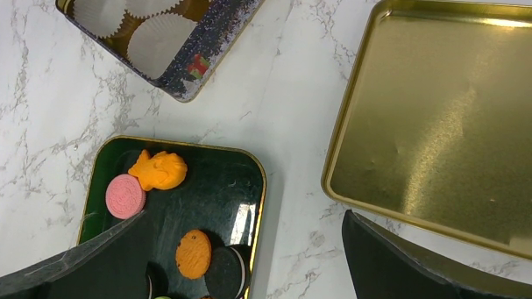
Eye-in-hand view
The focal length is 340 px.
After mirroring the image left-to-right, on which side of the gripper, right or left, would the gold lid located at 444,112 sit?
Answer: left
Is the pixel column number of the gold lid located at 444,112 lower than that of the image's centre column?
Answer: no
